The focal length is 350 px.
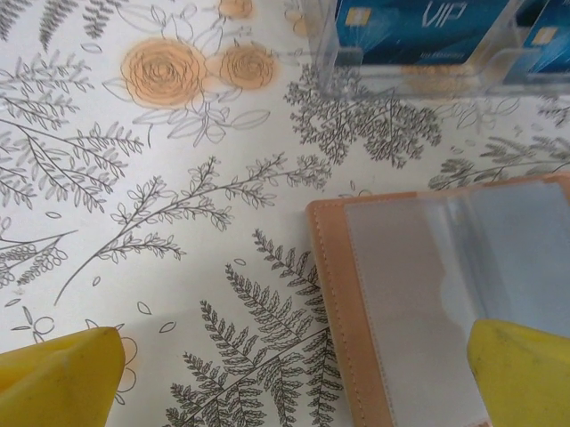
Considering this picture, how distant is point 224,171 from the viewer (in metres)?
0.162

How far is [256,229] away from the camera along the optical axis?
15.7 centimetres

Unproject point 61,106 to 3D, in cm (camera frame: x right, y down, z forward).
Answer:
(-10.4, -4.9, 15.7)

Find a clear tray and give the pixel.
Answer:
[419, 76]

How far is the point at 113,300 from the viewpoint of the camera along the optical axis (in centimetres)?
13.9

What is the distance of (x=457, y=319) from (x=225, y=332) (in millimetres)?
100

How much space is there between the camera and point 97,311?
13.7cm

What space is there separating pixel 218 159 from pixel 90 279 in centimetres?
7.4

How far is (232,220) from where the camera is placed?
15.6 centimetres

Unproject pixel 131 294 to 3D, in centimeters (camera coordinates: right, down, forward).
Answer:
(-6.4, 3.3, 14.0)

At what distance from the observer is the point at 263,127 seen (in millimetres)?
171

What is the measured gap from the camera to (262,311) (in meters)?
0.147

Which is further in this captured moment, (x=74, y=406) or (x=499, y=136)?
(x=499, y=136)

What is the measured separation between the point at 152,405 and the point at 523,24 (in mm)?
250

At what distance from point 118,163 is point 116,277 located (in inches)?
2.01

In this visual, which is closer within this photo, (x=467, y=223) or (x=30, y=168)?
(x=30, y=168)

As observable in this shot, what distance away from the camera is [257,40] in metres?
0.185

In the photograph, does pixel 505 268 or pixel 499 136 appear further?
pixel 499 136
